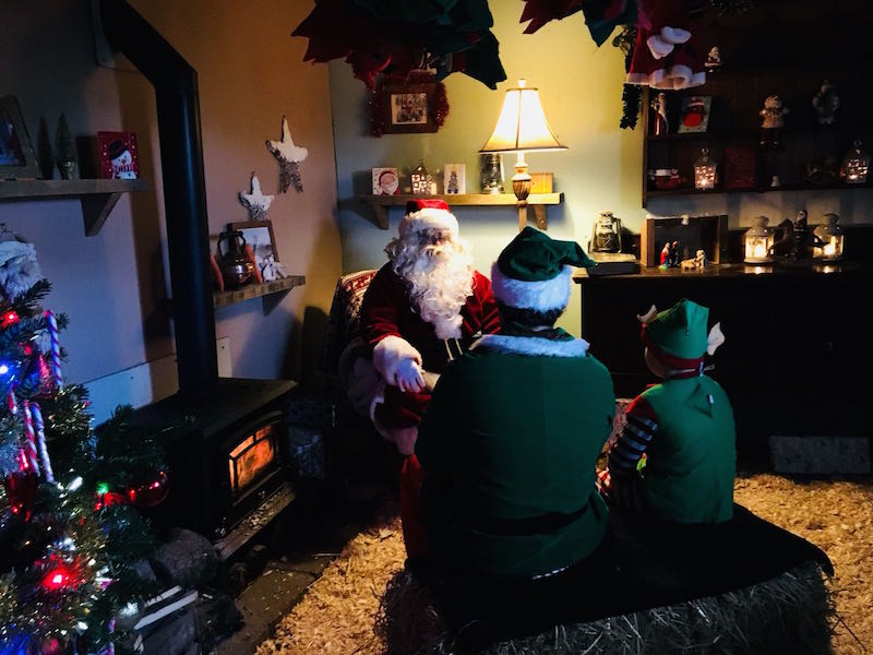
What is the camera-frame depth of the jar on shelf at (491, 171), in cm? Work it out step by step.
Edges: (490, 153), (492, 193)
True size across the line of sight ≈ 22.1 cm
Size in pixels = √((492 − 490)² + (193 − 153)²) = 40 px
Focal length ≈ 730 px
Depth = focal length × true size ÷ size in pixels = 730 × 22.1 ÷ 40 = 403.3 cm
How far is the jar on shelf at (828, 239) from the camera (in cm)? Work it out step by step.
Edges: (829, 212), (828, 261)
True size across the line of sight ≈ 23.4 cm
Size in pixels = √((829 − 828)² + (261 − 212)²) = 49 px
Depth = focal length × true size ÷ size in pixels = 730 × 23.4 ÷ 49 = 348.6 cm
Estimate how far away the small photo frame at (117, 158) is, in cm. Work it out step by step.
Edges: (117, 131), (117, 179)
True size across the line of sight ≈ 15.8 cm
Size in pixels = 179 − 131 = 48 px
Depth = focal length × true size ÷ size in pixels = 730 × 15.8 ÷ 48 = 240.3 cm
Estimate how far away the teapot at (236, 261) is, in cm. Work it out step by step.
Edges: (227, 226), (244, 286)
True size across the line of sight ≈ 26.4 cm
Size in pixels = √((244 − 227)² + (286 − 226)²) = 62 px
Depth = focal length × true size ÷ size in pixels = 730 × 26.4 ÷ 62 = 310.8 cm
